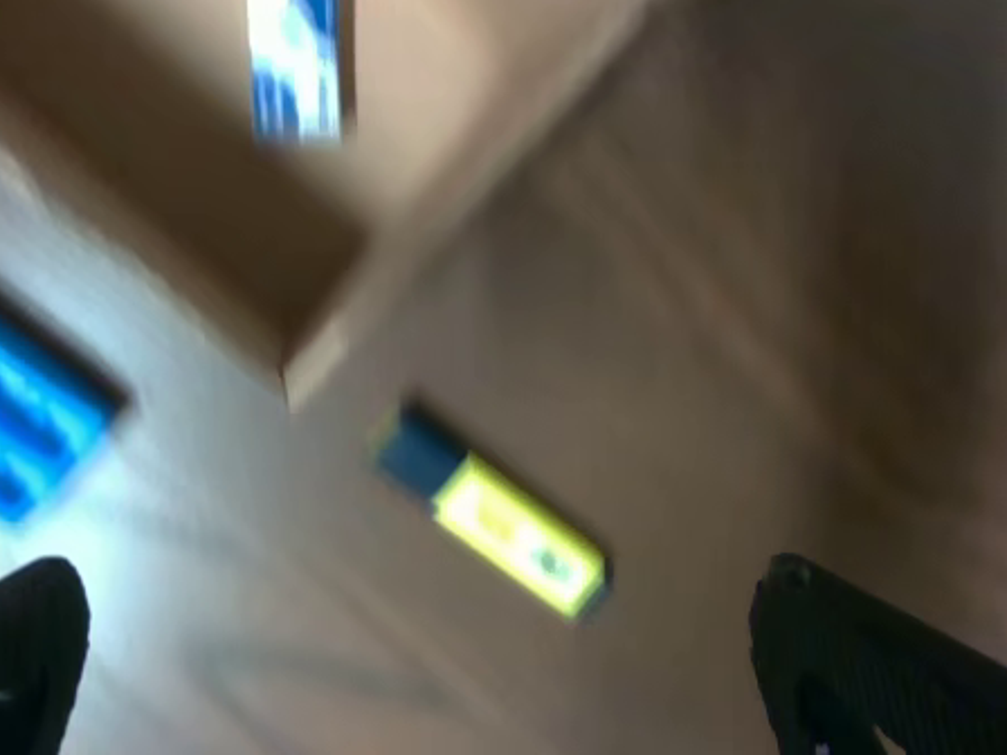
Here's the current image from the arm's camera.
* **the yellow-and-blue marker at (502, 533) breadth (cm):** 4
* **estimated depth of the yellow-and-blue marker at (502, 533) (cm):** 29
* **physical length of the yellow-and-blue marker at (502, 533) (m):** 0.11
